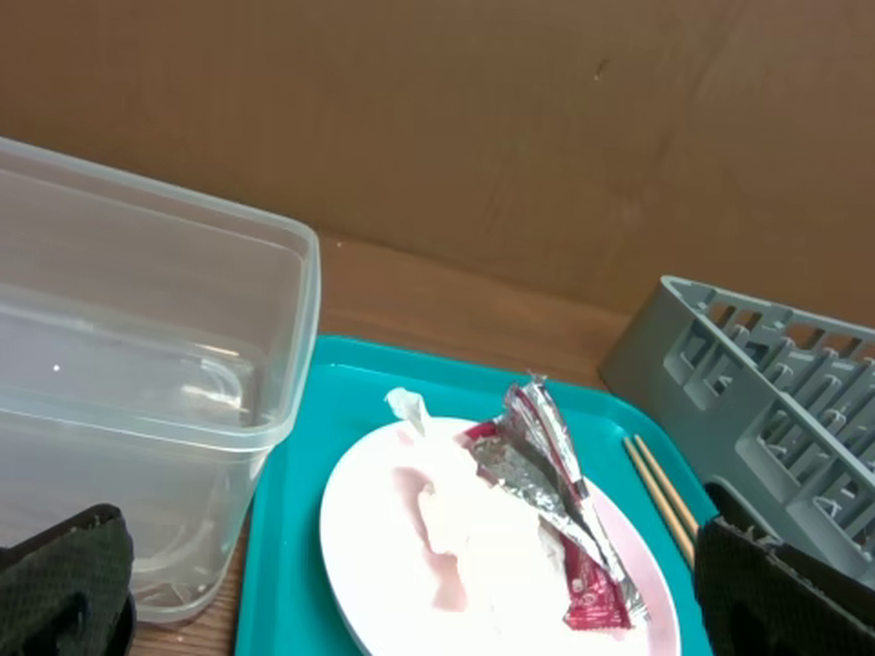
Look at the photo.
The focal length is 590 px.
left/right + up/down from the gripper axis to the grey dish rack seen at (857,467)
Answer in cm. right 24.7cm, down 14.1cm
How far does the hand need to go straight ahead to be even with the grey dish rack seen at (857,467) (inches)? approx. 7.5in
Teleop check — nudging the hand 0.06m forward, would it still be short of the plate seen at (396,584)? yes
